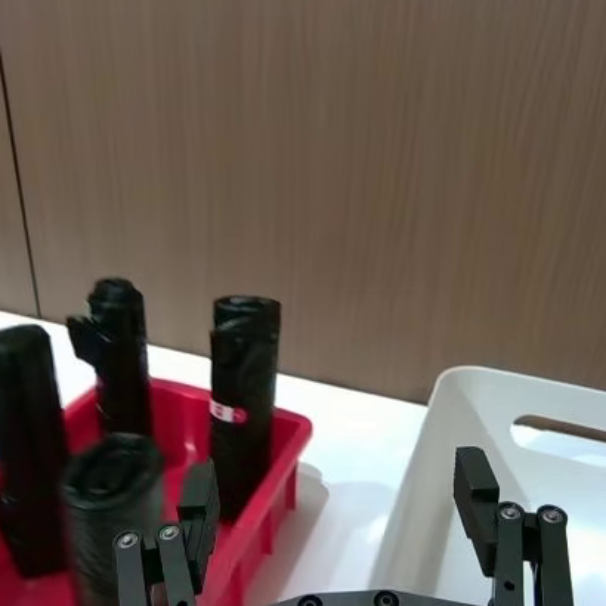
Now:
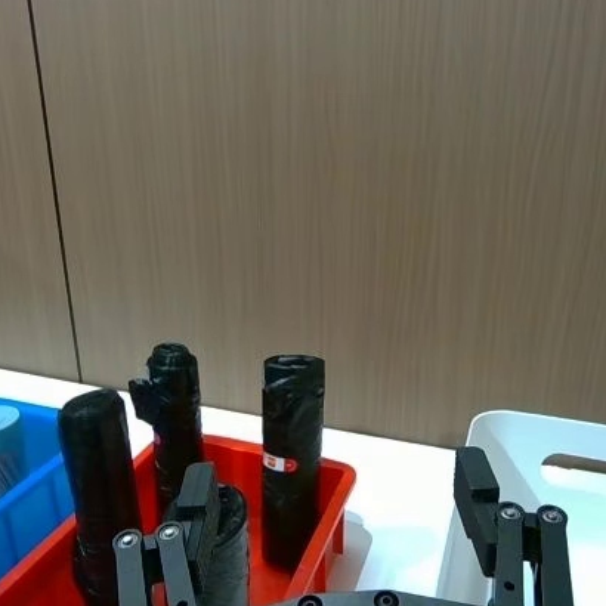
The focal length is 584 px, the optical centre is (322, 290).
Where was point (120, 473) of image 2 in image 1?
[46, 416]
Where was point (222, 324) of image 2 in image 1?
[186, 262]
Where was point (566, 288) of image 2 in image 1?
[554, 239]
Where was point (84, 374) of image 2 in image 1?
[43, 310]
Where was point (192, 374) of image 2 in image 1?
[137, 312]
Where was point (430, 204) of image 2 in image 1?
[412, 139]
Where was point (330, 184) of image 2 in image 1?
[304, 112]
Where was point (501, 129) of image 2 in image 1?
[495, 56]
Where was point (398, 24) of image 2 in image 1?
out of view
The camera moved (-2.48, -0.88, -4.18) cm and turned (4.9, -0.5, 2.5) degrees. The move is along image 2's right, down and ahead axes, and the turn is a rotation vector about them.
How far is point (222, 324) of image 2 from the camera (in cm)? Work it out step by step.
In image 1: (186, 262)
Lens distortion: small
Corrected for the turn = (186, 262) rotated by (-4.9, 0.5, -2.5) degrees = (191, 318)
Disparity in x = 191 - 222 = -31 px
Pixels from centre = 191 - 322 = -131 px
Depth = (focal length × move right - pixels from centre × move ahead) / disparity = (584 × (-2.48) - (-131) × (-4.18)) / (-31) = (-1448.32 - 547.58) / (-31) = -1995.9 / (-31) = 64.4 cm
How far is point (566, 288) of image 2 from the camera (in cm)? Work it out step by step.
In image 1: (554, 239)
Lens distortion: small
Corrected for the turn = (554, 239) rotated by (-4.9, 0.5, -2.5) degrees = (557, 279)
Disparity in x = 557 - 566 = -9 px, too small to triangulate
Estimated depth ≈ 53.0 cm
